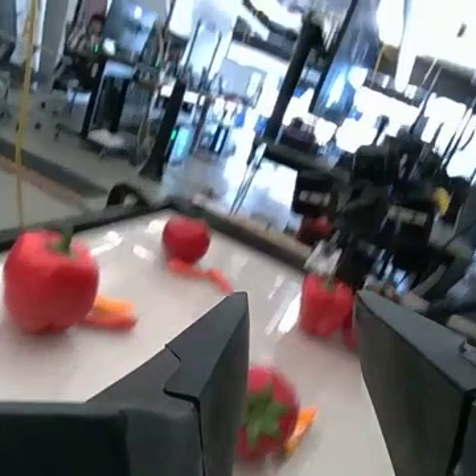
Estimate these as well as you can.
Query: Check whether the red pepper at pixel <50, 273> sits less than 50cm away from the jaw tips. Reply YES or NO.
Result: YES
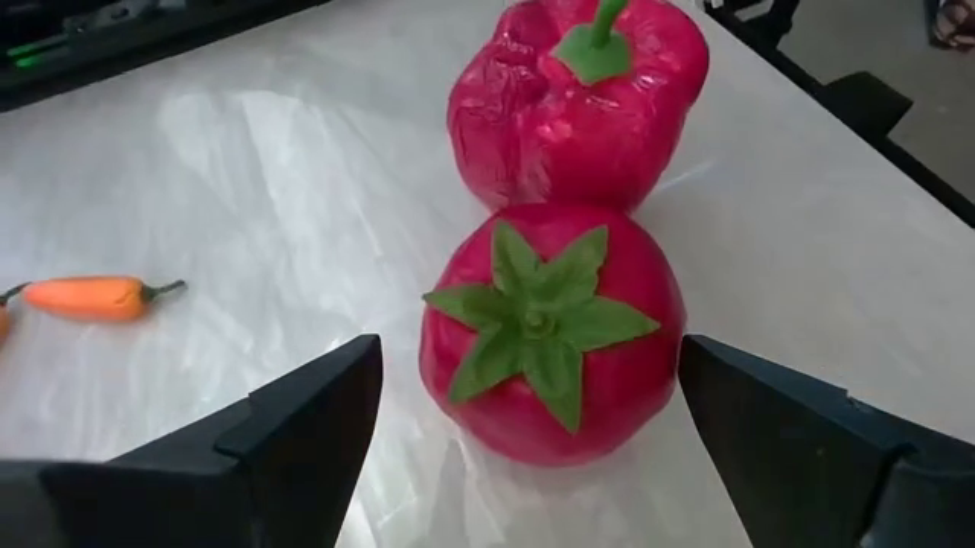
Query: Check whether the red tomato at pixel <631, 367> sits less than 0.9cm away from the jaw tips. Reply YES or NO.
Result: NO
